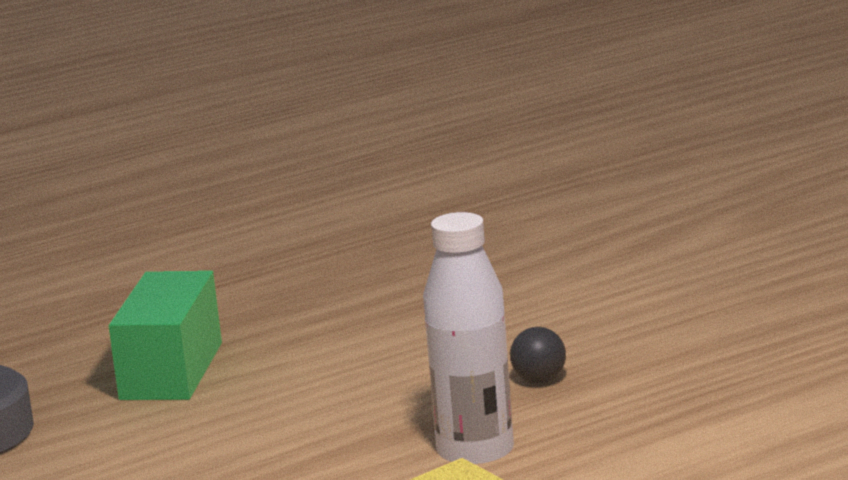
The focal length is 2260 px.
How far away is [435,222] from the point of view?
4.307ft

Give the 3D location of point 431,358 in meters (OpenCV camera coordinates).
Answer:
(0.004, 0.070, 1.332)

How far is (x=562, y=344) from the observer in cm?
143.0

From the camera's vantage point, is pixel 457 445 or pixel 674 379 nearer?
pixel 457 445

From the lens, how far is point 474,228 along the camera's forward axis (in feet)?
4.27

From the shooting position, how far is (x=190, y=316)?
4.794ft

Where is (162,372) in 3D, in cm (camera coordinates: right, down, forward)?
(-16.8, 8.5, 145.2)

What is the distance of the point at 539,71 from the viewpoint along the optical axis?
2.05 metres

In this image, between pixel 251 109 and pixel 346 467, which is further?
pixel 251 109

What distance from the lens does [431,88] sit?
2.03 m

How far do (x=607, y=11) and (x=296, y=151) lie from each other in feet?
1.48

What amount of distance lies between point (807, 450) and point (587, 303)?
0.27m

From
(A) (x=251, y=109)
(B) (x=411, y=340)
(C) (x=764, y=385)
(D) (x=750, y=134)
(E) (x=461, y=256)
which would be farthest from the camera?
(A) (x=251, y=109)

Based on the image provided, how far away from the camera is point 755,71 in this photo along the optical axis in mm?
1997

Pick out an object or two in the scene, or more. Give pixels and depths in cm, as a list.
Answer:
- bottle (467, 345): 131.4 cm

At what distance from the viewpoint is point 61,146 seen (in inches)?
77.09

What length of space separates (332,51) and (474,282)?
884 mm

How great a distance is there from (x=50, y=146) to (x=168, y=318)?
55.4 cm
